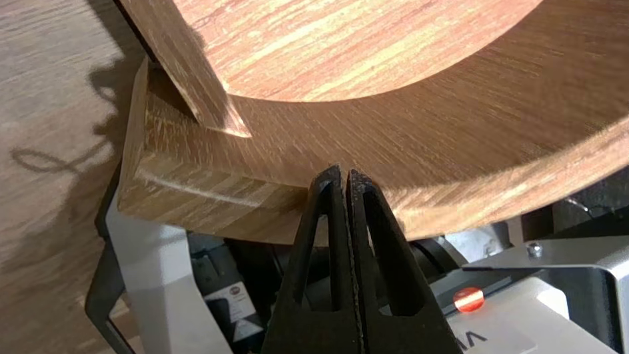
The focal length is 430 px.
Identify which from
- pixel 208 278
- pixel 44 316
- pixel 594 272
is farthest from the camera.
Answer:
pixel 44 316

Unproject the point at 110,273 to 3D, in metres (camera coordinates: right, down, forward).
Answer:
(-0.253, 0.119, 0.529)

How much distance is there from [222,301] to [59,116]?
38.0 centimetres

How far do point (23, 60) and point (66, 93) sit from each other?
6.8cm

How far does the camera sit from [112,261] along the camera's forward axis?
1.710 ft

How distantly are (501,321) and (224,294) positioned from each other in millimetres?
449

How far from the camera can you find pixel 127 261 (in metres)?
0.52

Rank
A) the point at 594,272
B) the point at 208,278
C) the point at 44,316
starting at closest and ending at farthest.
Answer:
1. the point at 594,272
2. the point at 208,278
3. the point at 44,316

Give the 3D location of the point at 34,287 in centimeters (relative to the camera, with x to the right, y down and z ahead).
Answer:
(-50.4, 19.8, 75.9)

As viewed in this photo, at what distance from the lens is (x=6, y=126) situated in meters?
0.65

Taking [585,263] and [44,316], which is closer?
[585,263]

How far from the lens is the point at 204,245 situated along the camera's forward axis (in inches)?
22.64

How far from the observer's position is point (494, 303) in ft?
0.89

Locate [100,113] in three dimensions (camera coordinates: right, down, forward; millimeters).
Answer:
(-337, -101, 682)

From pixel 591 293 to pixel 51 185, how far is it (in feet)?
2.44

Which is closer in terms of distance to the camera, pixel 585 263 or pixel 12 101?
pixel 585 263

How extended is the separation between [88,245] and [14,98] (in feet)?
0.90

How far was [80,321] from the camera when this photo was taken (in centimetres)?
81.5

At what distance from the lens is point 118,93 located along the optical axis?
678mm

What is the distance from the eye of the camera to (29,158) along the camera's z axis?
675 millimetres

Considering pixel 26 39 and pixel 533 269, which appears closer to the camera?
pixel 533 269

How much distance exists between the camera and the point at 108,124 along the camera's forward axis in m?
0.69

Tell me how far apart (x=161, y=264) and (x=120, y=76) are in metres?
0.32
